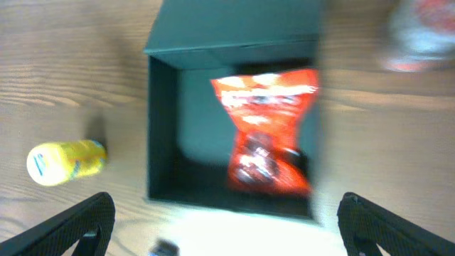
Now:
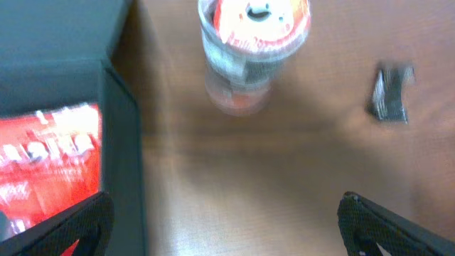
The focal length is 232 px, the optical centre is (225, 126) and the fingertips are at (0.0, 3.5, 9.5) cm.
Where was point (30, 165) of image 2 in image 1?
[264, 105]
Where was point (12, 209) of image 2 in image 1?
[262, 129]
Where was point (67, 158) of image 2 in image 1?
[286, 102]
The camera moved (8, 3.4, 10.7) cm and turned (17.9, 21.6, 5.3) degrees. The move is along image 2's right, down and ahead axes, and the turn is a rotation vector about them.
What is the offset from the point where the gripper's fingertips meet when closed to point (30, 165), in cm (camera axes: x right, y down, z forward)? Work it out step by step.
Match in image 1: (264, 105)
Lens distortion: small
Corrected for the turn = (264, 105) rotated by (-17.9, -21.6, -5.3) degrees = (176, 180)
Shift in x = 176 - 30 = 146 px
Pixels from centre = 176 - 225 = -49 px
Depth = (focal length × move right - pixels from centre × move ahead) / shift = (232 × 8 - (-49) × 10.7) / 146 = (1856 - (-524.3)) / 146 = 2380.3 / 146 = 16.3 cm
Right of the camera ≈ -13.9 cm
Down from the camera ≈ 2.7 cm
From the fingertips = (right, down, depth) - fingertips = (-13.9, 2.7, 16.3) - (0.0, 3.5, 9.5) = (-13.9, -0.8, 6.8) cm
If I closed now, would that point be between the fingertips? no
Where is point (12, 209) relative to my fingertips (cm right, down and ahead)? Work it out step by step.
Match in image 1: (262, 129)
Lens distortion: small
Corrected for the turn = (262, 129) rotated by (-17.9, -21.6, -5.3) degrees = (176, 206)
Shift in x = 176 - 12 = 164 px
Pixels from centre = 176 - 225 = -49 px
Depth = (focal length × move right - pixels from centre × move ahead) / shift = (232 × 8 - (-49) × 10.7) / 164 = (1856 - (-524.3)) / 164 = 2380.3 / 164 = 14.5 cm
Right of the camera ≈ -13.5 cm
Down from the camera ≈ 5.2 cm
From the fingertips = (right, down, depth) - fingertips = (-13.5, 5.2, 14.5) - (0.0, 3.5, 9.5) = (-13.5, 1.7, 5.0) cm
If I closed now, would that point be between the fingertips? no
